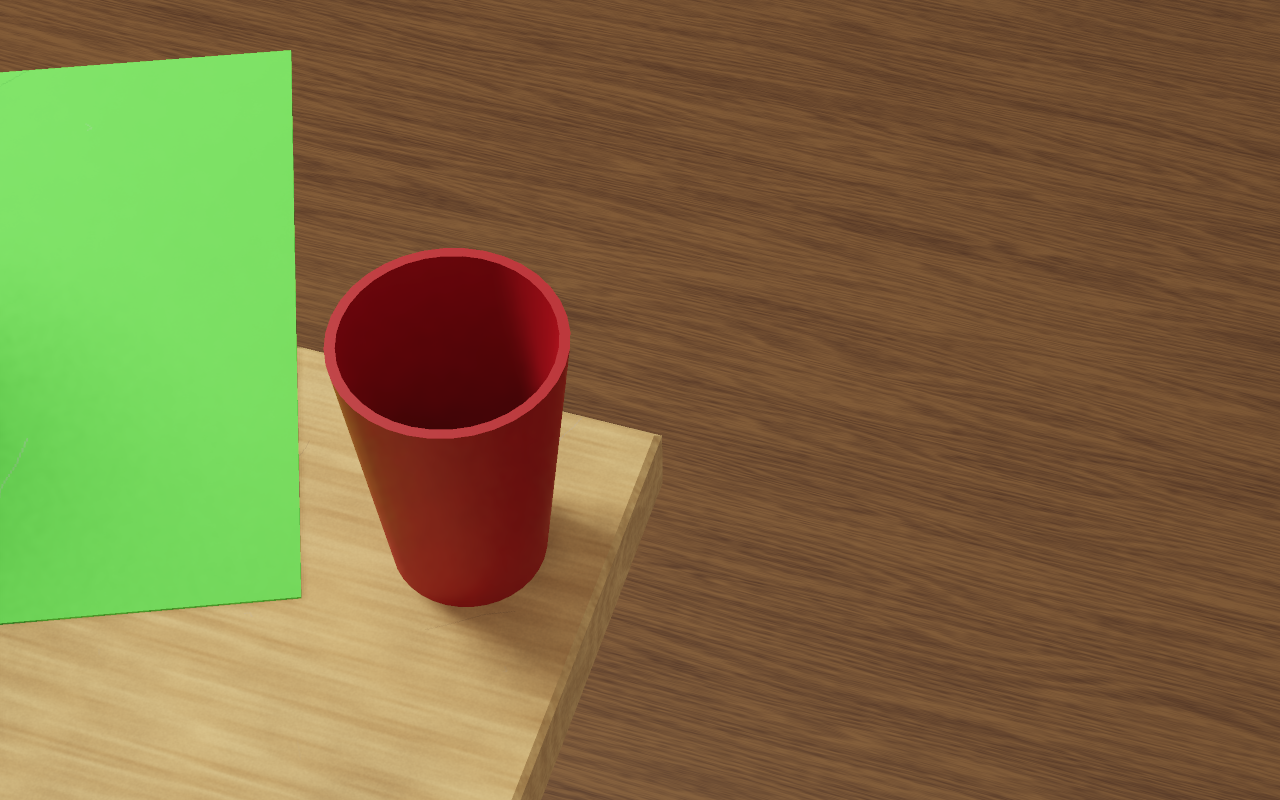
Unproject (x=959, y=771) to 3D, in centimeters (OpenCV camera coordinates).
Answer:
(18.2, 21.2, 142.6)

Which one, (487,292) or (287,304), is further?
(287,304)

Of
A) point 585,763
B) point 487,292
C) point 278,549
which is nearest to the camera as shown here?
point 487,292

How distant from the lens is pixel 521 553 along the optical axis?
28.55 inches

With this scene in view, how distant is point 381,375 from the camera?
71.5 cm

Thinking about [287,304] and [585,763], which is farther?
[585,763]

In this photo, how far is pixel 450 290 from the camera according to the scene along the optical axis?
0.706 metres

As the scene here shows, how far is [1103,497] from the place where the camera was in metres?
1.543

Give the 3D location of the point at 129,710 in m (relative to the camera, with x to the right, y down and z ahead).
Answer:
(-0.147, 0.089, 0.719)

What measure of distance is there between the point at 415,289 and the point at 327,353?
0.039 m

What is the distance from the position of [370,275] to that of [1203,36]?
1.218 meters

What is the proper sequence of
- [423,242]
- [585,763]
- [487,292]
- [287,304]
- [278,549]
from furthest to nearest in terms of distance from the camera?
[423,242]
[585,763]
[287,304]
[278,549]
[487,292]

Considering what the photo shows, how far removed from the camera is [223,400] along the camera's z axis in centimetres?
78.7

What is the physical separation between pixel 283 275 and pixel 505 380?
0.125 metres

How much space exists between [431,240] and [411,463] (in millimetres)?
1018

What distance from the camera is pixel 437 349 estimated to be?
722 millimetres

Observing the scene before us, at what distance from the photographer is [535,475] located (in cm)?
69.6

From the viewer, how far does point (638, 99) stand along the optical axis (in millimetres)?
1758

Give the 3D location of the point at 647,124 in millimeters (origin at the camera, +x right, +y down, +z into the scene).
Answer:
(5, -192, 1743)

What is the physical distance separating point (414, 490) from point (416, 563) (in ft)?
0.151

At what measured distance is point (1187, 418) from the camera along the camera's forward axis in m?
1.580

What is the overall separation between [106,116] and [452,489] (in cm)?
25.8

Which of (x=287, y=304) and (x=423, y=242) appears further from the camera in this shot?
(x=423, y=242)
